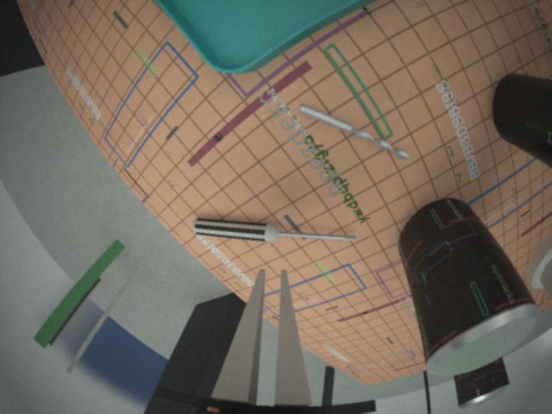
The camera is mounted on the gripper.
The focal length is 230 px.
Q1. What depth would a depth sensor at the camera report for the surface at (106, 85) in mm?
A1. 147 mm

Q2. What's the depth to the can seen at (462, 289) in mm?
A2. 85 mm

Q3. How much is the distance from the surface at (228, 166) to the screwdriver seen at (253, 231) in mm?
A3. 53 mm

